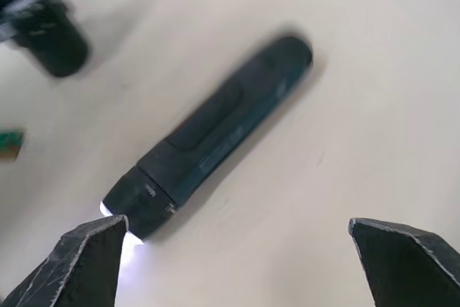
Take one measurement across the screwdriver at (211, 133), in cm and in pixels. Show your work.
True size ~ 3.6 cm
Edge pixels: (191, 113), (232, 153)
Apparent size = sqrt((232 - 191)**2 + (153 - 113)**2) = 57 px
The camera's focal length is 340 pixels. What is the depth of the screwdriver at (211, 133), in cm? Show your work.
Depth = focal length * true size / apparent size = 340 * 3.6 / 57 = 21.5 cm
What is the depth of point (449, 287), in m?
0.064
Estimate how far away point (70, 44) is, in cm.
26.0
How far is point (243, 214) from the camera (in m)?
0.202
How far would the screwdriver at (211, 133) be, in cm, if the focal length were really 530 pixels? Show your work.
Depth = focal length * true size / apparent size = 530 * 3.6 / 57 = 33.5 cm
